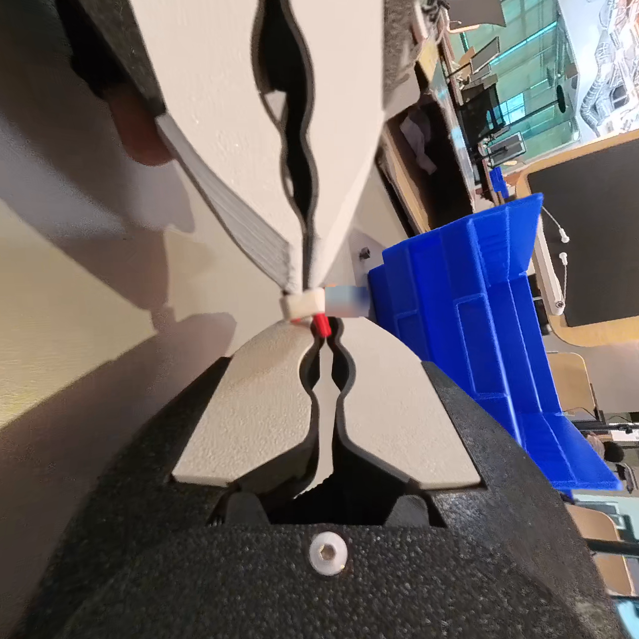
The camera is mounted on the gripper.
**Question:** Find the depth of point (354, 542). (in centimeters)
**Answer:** 5.0 centimeters

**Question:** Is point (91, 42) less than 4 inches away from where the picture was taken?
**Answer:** nope

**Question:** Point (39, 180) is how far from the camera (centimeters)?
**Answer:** 12.0 centimeters

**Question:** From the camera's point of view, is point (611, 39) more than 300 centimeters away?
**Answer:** yep

